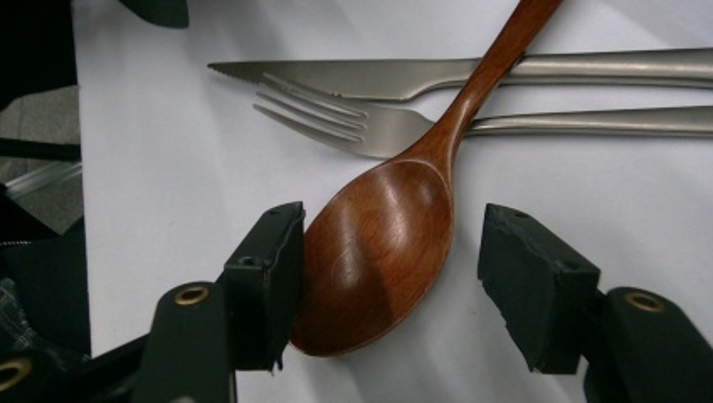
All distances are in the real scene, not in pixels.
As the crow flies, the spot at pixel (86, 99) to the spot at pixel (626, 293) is 23.9cm.
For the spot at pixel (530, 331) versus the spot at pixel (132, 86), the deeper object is the spot at pixel (132, 86).
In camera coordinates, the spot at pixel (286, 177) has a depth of 14.1cm.
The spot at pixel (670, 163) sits 11.2cm from the camera.
